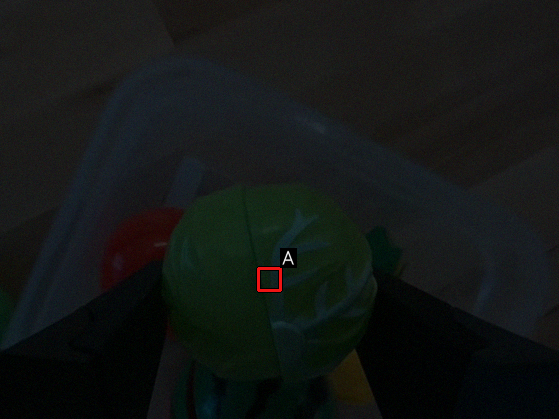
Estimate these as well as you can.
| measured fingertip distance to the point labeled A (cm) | 3.4 |
